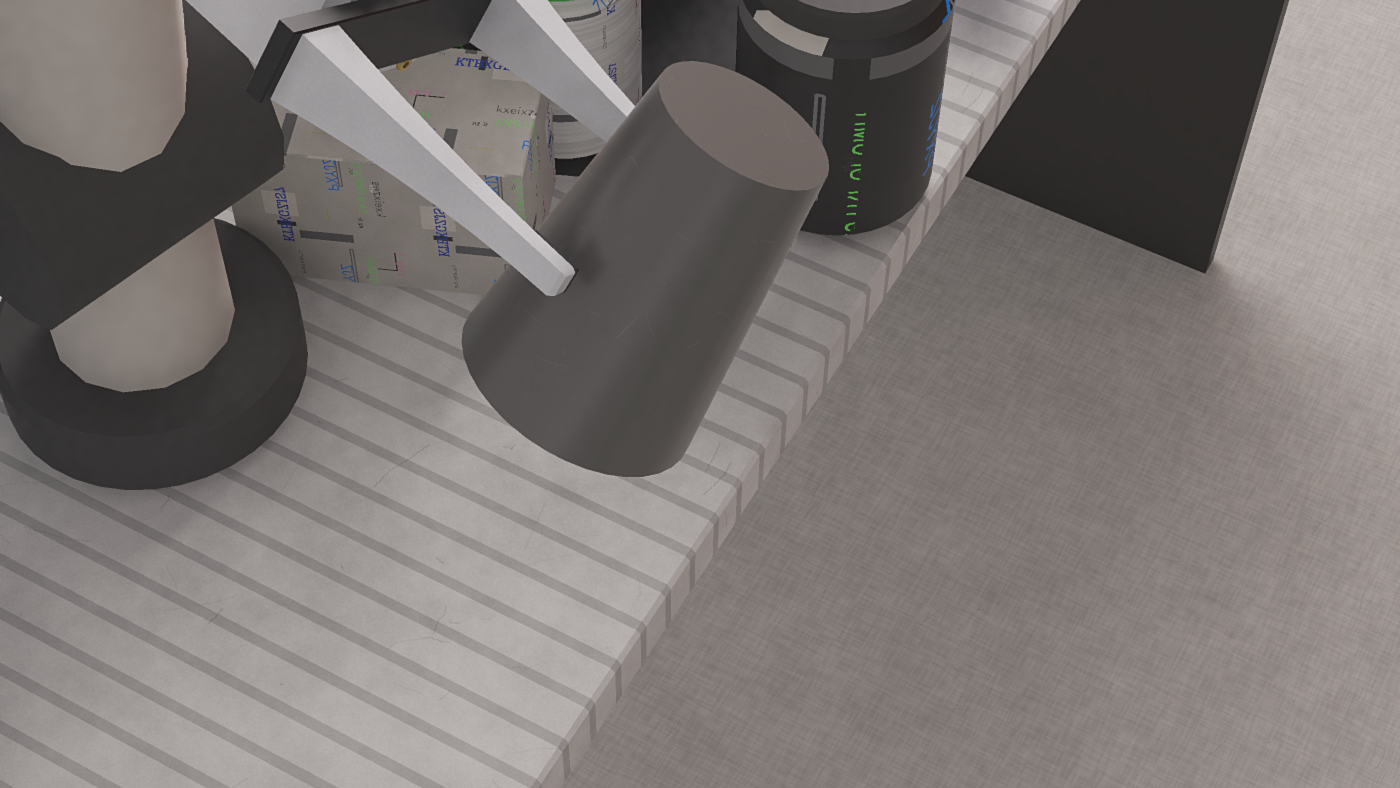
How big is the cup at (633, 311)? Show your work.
Actual size ≈ 10.8 cm
Endpoints: (532, 440), (794, 110)
Apparent size = √((794 - 532)² + (440 - 110)²) = 421 px
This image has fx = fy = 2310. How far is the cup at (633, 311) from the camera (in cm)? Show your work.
Distance = focal length · actual size / apparent size = 2310 · 10.8 / 421 = 59.3 cm
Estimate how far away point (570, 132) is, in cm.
102.3
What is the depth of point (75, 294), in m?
0.829
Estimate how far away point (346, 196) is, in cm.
95.6
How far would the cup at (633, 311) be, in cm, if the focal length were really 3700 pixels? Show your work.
Distance = focal length · actual size / apparent size = 3700 · 10.8 / 421 = 94.9 cm
